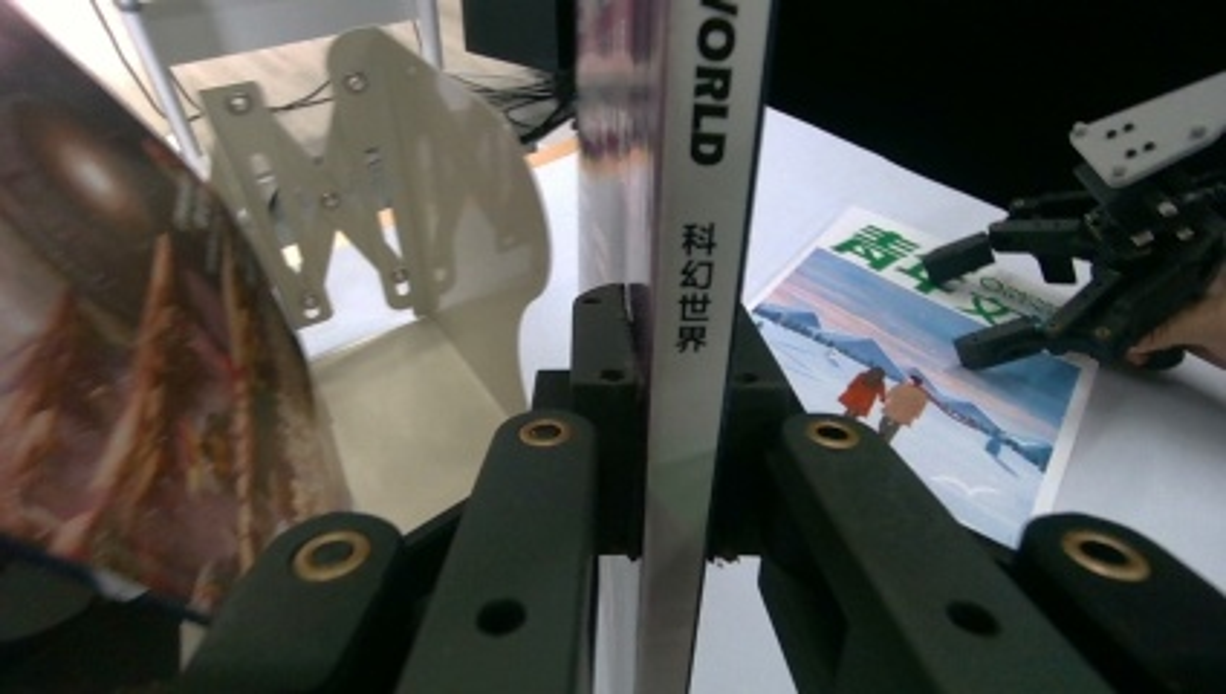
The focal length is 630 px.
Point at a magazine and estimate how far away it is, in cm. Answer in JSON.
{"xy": [854, 316], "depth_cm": 39.0}
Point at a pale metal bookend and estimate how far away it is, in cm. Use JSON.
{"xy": [420, 186], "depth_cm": 30.8}
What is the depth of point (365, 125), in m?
0.290
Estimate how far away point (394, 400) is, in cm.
33.7
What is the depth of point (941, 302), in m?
0.408
